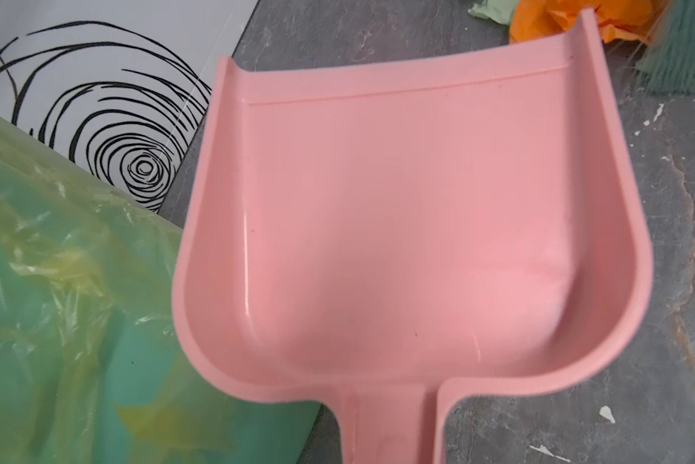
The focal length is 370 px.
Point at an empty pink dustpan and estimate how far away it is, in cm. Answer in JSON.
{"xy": [406, 216], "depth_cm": 13.9}
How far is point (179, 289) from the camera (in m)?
0.11
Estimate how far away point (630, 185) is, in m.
0.10
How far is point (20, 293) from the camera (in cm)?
12.8
